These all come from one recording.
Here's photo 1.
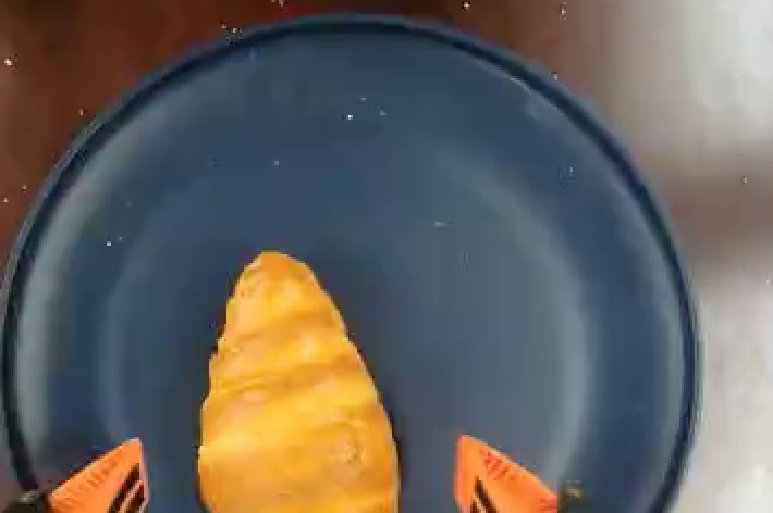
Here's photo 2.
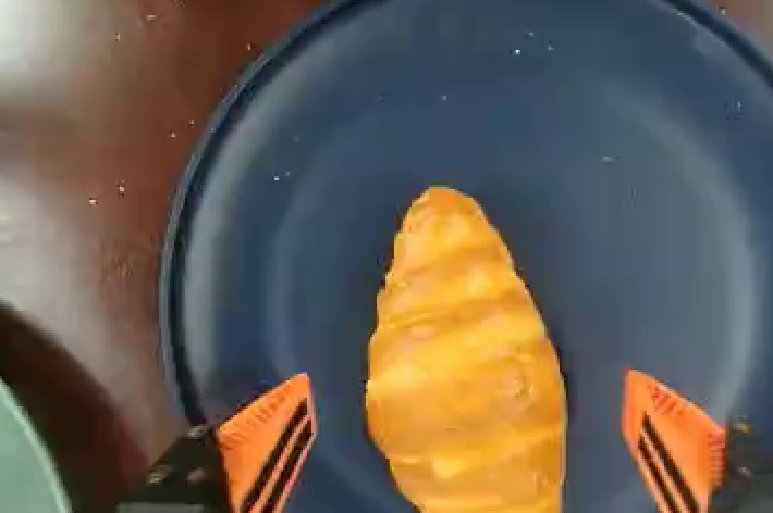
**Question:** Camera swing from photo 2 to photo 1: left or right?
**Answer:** right

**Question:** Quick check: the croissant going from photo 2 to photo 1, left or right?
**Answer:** left

